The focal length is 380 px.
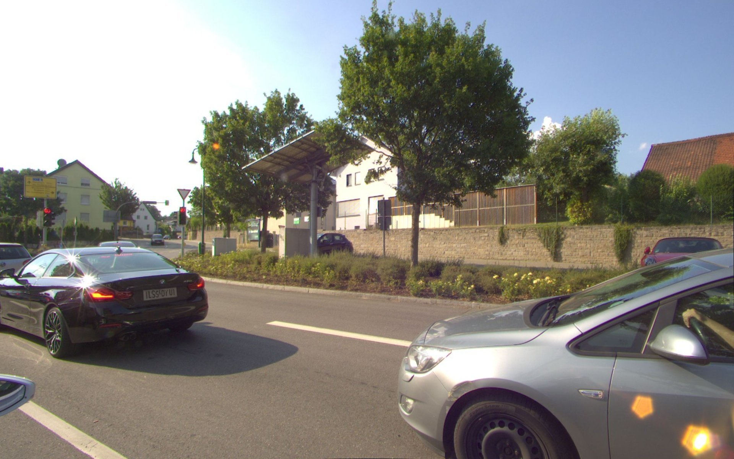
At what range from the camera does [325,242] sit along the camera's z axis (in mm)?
21294

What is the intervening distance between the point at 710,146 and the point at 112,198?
69.8 meters

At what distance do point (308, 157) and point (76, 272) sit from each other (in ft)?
34.1

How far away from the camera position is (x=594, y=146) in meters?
20.9

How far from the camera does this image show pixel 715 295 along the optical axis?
181cm

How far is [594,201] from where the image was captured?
21339 millimetres

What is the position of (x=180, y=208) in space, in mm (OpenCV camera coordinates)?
(-12111, -1731, 24302)

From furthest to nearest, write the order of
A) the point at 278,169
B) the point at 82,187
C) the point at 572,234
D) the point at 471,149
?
the point at 82,187 > the point at 572,234 > the point at 278,169 > the point at 471,149

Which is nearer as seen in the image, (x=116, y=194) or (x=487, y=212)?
(x=487, y=212)

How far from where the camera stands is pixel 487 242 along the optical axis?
24.2m

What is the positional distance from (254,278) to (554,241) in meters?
16.5

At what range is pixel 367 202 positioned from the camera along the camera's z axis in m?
40.3

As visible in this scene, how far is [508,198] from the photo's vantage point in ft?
83.9

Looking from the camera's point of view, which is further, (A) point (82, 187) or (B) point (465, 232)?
(A) point (82, 187)

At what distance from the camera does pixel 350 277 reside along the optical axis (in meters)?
11.5

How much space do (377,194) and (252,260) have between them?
24.3m

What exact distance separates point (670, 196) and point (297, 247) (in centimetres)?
1801

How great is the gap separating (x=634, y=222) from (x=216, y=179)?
837 inches

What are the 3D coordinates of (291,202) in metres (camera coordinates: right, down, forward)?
(-3.68, -1.60, 18.25)

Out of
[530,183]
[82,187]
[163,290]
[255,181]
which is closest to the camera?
[163,290]

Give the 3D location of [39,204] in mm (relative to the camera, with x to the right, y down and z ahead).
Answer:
(-36437, -3434, 41637)

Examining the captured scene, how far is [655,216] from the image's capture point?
1885 cm

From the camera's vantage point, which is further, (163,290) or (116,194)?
(116,194)
